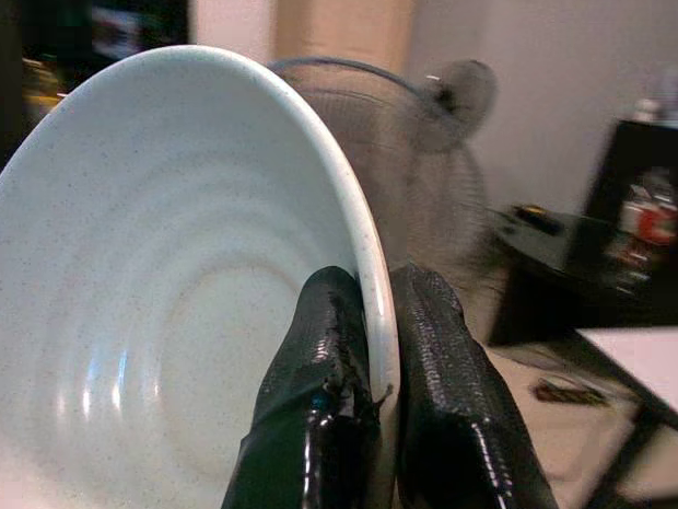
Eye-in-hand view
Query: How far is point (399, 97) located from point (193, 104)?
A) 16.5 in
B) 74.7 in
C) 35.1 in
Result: A)
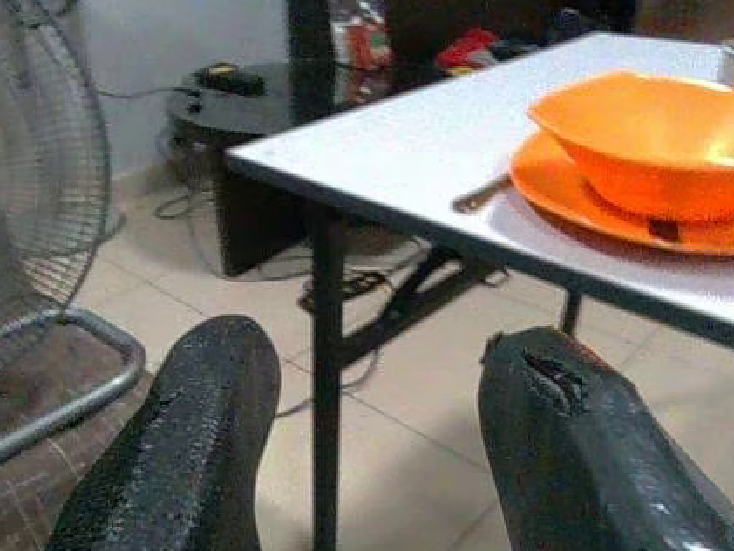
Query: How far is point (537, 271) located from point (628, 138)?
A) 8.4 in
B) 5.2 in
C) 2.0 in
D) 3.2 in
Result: B)
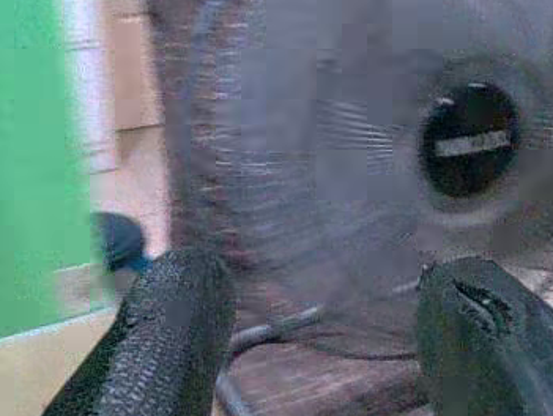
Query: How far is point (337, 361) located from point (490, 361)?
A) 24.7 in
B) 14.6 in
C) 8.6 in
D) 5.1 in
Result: A)
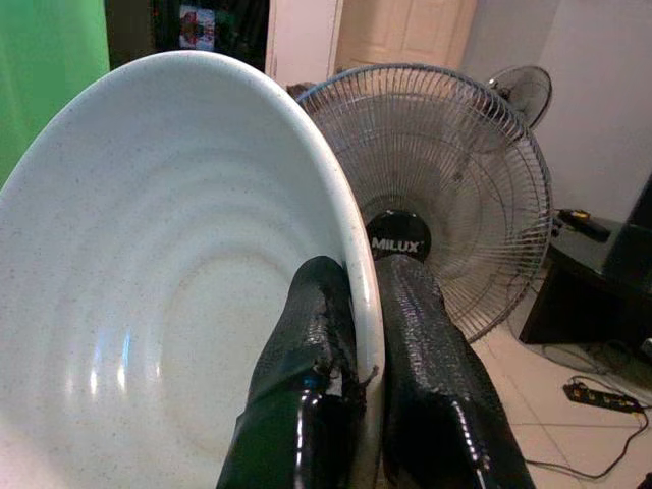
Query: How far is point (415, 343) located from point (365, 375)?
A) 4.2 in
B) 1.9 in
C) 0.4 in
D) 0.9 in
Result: C)
